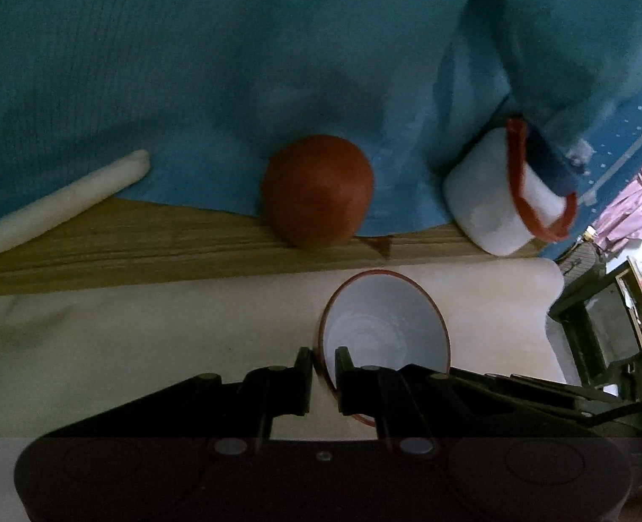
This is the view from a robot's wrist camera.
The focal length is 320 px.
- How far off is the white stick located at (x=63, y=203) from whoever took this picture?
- 13.9 cm
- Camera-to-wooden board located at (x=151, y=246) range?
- 17.2 cm
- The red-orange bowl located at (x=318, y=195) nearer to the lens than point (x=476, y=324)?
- yes
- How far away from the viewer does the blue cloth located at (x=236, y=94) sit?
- 16.7 cm
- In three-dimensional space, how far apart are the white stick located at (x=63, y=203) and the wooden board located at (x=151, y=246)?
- 6.5 cm
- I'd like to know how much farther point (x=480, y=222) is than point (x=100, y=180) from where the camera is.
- 11.6 cm
